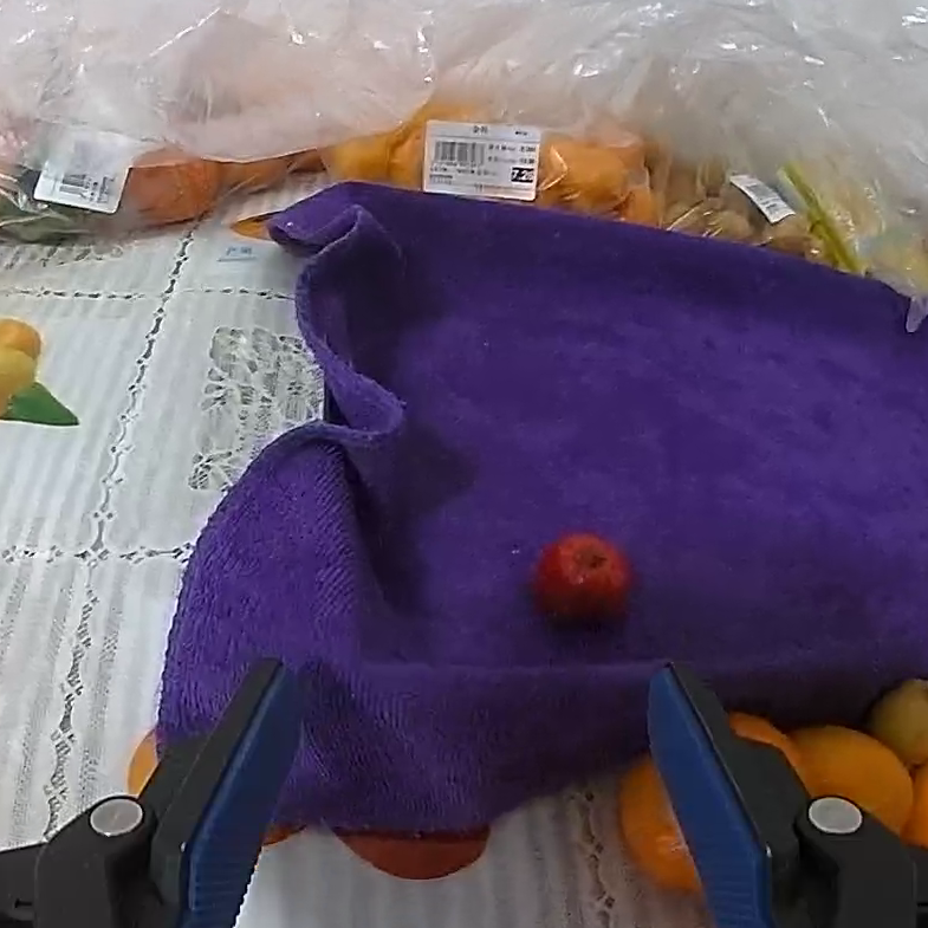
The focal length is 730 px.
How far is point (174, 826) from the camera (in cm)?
7.2
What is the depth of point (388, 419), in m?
0.169
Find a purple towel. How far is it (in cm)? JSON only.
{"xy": [797, 466], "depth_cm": 25.4}
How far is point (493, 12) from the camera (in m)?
0.210
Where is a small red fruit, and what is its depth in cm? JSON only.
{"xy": [581, 584], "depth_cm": 17.8}
